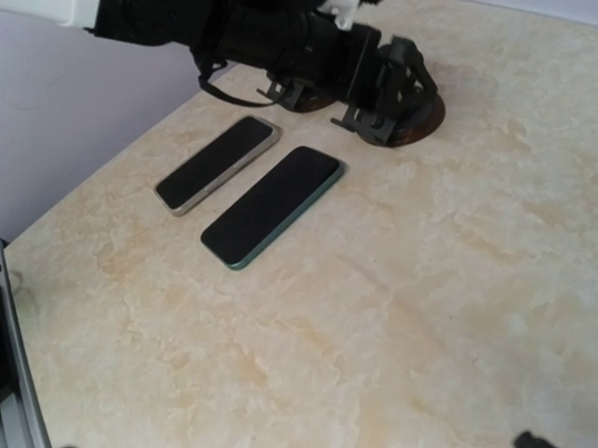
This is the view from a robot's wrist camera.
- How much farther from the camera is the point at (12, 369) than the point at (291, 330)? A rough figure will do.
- Just about 8 centimetres.
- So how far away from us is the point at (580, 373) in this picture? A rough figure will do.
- It's 26 centimetres away.
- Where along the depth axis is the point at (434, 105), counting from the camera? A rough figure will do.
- That's 46 centimetres.
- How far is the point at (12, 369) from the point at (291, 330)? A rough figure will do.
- roughly 31 centimetres
